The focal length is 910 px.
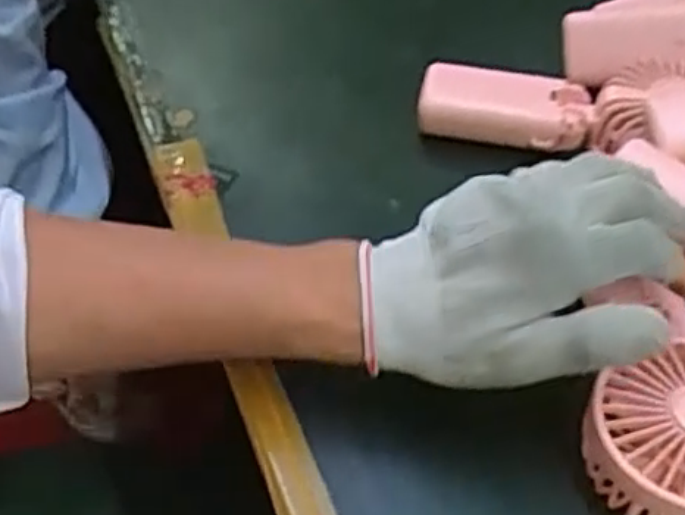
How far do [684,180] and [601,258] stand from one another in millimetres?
82

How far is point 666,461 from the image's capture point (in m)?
0.35

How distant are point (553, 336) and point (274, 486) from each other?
135 millimetres

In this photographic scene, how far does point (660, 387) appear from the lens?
374 millimetres

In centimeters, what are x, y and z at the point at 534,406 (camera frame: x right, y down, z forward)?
(9.1, 7.1, 42.0)

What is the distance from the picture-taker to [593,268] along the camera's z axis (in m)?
0.36

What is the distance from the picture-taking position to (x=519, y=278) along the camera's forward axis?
14.00 inches

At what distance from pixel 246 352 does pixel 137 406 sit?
26.06 inches

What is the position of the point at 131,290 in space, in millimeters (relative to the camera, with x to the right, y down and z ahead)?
(-84, 15, 374)

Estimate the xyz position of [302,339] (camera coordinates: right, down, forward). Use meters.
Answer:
(-0.016, 0.035, 0.380)

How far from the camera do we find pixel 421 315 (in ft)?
1.20

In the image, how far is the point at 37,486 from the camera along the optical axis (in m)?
1.09

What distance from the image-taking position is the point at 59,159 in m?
0.67

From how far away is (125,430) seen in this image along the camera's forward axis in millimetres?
1036

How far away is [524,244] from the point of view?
35.8cm
